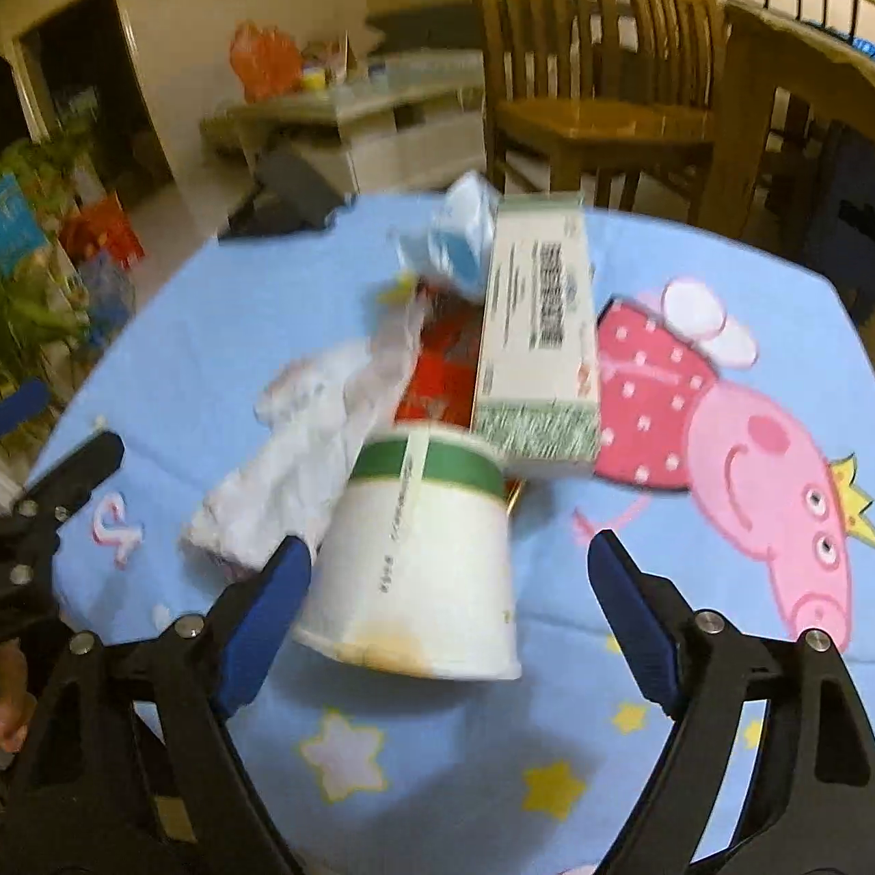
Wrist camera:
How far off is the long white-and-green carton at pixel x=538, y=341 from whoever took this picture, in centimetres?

16.5

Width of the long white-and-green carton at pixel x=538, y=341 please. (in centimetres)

4.7

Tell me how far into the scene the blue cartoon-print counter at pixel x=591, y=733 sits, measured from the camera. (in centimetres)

11.7

